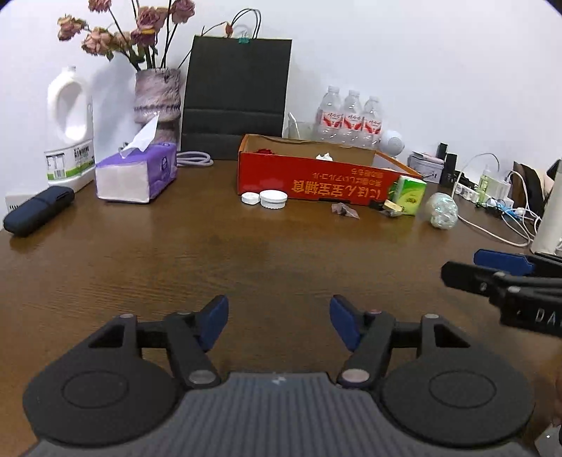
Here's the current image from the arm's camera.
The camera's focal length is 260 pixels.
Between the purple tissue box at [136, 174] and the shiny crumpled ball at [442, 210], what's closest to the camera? the purple tissue box
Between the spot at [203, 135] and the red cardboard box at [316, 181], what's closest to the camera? the red cardboard box at [316, 181]
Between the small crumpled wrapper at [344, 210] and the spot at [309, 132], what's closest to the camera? the small crumpled wrapper at [344, 210]
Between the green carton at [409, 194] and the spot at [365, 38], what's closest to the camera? the green carton at [409, 194]
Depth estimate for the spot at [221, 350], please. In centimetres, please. 16.4 centimetres
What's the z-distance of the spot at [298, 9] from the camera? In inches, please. 20.7 inches
